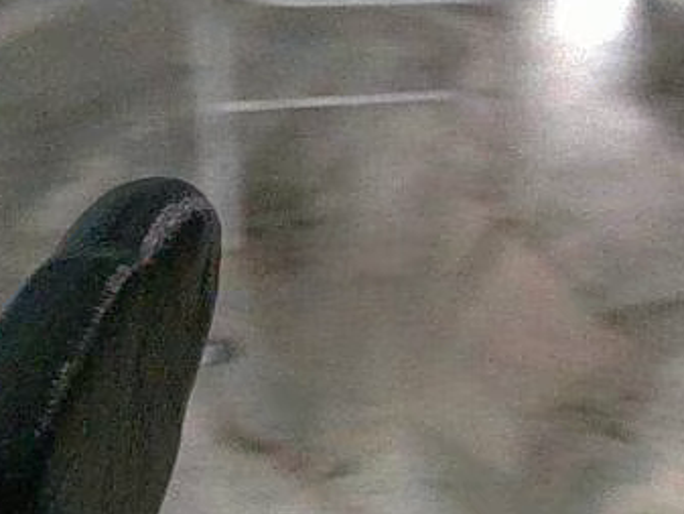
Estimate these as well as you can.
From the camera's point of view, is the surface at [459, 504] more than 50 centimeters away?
Yep
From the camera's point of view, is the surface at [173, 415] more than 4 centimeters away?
Yep
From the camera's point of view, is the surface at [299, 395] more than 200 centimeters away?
Nope
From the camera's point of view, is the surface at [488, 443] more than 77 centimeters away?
Yep
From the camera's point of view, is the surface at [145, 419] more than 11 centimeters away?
Nope
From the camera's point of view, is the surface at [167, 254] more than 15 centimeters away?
Nope
